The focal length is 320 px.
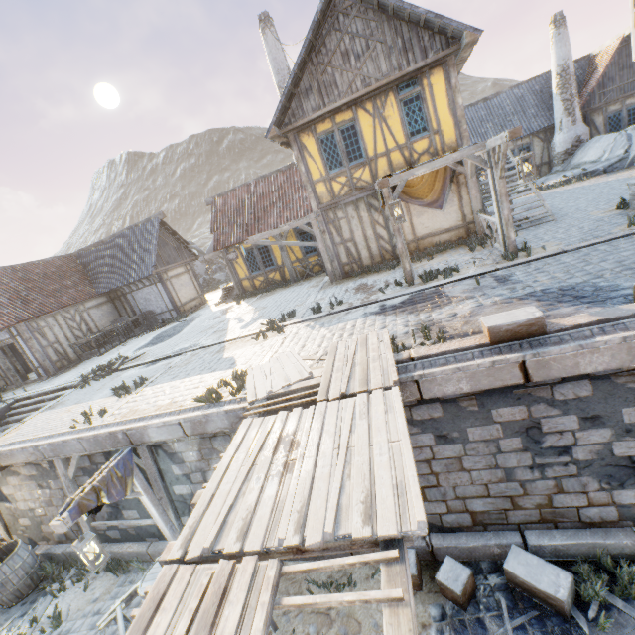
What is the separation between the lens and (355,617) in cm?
509

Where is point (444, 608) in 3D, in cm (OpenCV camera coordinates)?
(193, 441, 481)

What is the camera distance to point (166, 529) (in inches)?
267

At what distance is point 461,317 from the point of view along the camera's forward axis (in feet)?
20.3

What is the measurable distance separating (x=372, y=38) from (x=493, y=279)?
871cm

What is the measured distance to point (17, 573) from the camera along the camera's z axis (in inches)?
301

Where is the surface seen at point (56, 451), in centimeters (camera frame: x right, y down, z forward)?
(-615, 316, 746)

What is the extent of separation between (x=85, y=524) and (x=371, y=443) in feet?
28.1

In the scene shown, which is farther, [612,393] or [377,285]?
[377,285]

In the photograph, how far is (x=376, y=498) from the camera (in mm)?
2814

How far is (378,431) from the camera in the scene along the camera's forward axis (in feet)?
11.8

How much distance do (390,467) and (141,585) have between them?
15.3ft

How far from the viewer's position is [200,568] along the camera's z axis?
280cm

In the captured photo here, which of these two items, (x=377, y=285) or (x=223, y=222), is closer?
(x=377, y=285)

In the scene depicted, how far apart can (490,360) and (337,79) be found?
1079cm

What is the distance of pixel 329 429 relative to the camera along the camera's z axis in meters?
3.98

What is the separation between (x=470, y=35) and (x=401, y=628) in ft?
42.3

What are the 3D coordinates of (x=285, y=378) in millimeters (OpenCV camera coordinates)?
(-589, 1115, 5801)

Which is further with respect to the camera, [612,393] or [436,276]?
[436,276]

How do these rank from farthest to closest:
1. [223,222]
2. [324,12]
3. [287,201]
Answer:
[223,222]
[287,201]
[324,12]

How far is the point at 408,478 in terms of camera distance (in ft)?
9.60

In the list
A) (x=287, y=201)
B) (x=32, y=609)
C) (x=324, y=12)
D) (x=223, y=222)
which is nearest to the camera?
(x=32, y=609)

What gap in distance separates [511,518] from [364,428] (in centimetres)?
348
